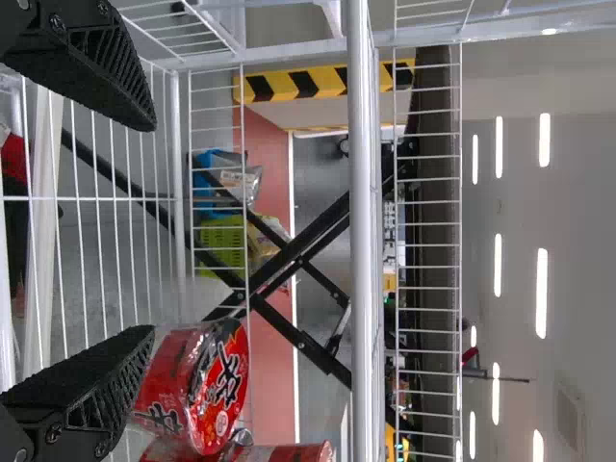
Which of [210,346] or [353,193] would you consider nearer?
[353,193]

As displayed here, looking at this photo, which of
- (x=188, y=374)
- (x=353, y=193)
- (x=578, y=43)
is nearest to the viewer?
(x=353, y=193)

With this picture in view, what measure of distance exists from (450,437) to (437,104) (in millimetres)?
405

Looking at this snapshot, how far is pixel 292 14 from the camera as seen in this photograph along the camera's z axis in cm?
147.6

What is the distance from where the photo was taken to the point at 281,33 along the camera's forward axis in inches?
58.64

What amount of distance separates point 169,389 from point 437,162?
373mm

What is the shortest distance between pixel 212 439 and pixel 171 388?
0.084 m

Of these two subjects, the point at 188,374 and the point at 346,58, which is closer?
the point at 188,374

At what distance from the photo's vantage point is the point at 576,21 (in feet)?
1.318

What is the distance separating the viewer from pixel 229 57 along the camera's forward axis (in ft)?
1.535

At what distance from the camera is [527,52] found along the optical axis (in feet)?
4.271

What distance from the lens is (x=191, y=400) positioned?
1.163ft

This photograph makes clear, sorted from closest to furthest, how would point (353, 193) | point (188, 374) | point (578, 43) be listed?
1. point (353, 193)
2. point (188, 374)
3. point (578, 43)

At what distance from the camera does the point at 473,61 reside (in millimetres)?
1346

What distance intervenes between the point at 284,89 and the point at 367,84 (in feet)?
4.573

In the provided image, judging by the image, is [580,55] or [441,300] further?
[580,55]

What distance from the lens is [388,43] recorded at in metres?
0.443

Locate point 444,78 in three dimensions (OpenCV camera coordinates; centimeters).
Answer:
(15.6, -17.0, 42.8)

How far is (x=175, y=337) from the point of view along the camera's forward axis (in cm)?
38.9

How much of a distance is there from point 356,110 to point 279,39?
1.458m

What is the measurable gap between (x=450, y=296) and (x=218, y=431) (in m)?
0.304

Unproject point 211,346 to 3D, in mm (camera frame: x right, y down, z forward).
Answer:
(-101, 125, 395)

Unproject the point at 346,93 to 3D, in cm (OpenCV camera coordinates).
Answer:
(15.5, -53.4, 150.8)
